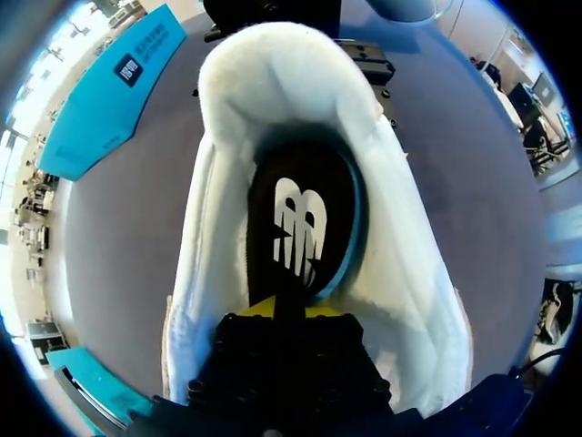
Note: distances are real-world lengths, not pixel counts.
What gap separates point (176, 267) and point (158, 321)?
0.071 meters

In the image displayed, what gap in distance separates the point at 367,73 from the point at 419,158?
95 millimetres

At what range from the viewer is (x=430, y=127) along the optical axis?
13.7 cm

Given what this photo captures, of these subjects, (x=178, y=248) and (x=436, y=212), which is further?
(x=178, y=248)

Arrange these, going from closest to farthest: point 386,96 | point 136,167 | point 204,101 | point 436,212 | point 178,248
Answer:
point 204,101 < point 386,96 < point 436,212 < point 178,248 < point 136,167

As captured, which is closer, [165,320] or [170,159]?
[165,320]

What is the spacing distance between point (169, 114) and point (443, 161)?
0.320 m

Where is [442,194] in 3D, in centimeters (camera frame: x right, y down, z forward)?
(13.3, -2.5, 12.7)

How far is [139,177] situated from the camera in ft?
0.583

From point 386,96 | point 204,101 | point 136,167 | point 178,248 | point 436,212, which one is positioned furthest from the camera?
point 136,167

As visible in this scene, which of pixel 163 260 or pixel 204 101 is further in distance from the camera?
pixel 163 260

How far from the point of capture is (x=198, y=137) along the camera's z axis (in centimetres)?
17.0

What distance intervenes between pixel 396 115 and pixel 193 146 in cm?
20.5

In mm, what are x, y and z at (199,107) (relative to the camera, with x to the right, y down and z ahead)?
(-106, -135, 179)

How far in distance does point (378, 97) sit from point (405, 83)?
13.7 centimetres

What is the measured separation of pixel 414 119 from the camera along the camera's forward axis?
0.141 meters

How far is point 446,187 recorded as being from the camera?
0.127 meters

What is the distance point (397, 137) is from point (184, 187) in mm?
203

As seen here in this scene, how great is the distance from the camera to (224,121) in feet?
0.172

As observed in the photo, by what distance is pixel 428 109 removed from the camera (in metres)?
0.140

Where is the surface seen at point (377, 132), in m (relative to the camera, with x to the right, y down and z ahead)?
(0.028, -0.029, 0.051)

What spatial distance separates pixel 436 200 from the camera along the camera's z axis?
127mm

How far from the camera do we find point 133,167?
18.3cm
